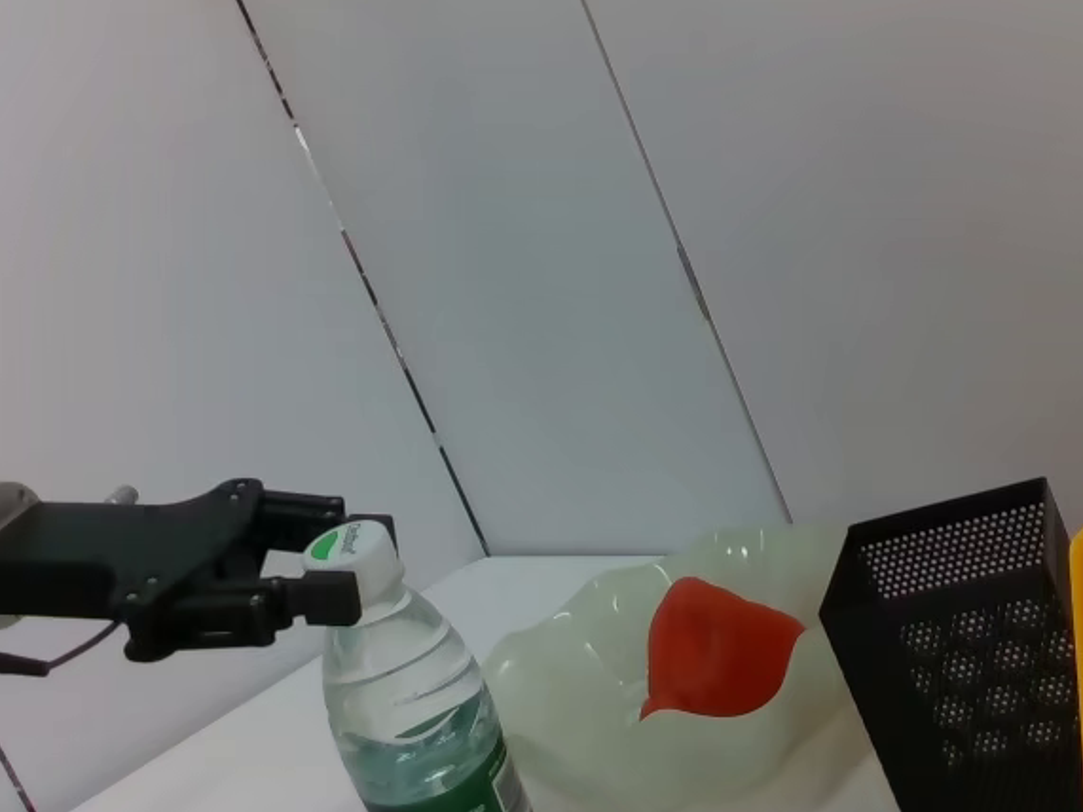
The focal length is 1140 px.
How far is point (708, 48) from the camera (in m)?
0.603
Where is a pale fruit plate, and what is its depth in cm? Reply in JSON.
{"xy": [568, 676], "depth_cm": 60.4}
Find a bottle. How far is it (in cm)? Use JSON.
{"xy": [416, 731], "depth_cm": 42.4}
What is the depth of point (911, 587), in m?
0.417
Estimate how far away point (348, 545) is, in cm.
42.9
